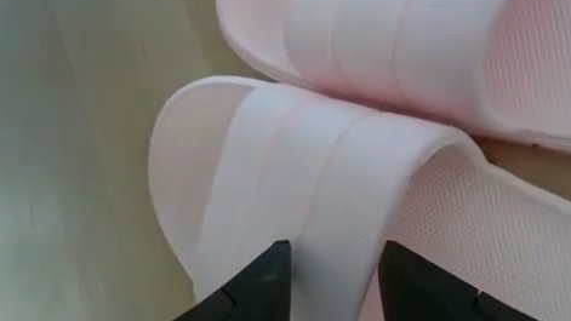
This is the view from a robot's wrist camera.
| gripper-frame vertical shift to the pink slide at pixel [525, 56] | 5 cm up |
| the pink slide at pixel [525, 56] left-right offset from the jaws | 6 cm to the right |
